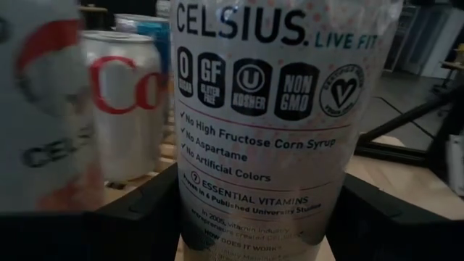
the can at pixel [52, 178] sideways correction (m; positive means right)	-0.08
